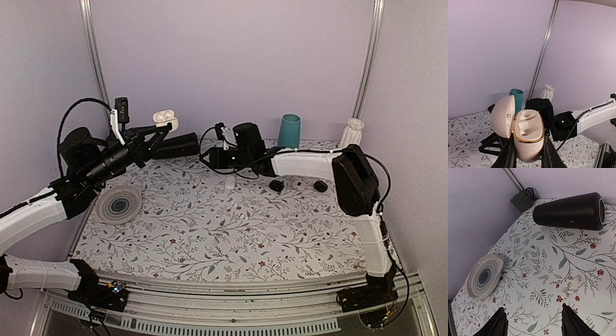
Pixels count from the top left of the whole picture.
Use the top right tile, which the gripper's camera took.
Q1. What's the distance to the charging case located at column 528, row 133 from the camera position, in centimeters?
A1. Measured from the camera, the charging case located at column 528, row 133 is 7.9 cm away.

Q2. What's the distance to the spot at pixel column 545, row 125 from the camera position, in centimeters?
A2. Measured from the camera, the spot at pixel column 545, row 125 is 31.4 cm away.

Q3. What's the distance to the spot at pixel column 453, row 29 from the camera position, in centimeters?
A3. Measured from the camera, the spot at pixel column 453, row 29 is 39.6 cm away.

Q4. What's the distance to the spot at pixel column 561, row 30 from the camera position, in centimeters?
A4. Measured from the camera, the spot at pixel column 561, row 30 is 84.2 cm away.

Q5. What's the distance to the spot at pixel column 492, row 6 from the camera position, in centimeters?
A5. Measured from the camera, the spot at pixel column 492, row 6 is 48.9 cm away.

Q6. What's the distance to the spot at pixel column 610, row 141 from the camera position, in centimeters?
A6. Measured from the camera, the spot at pixel column 610, row 141 is 66.5 cm away.

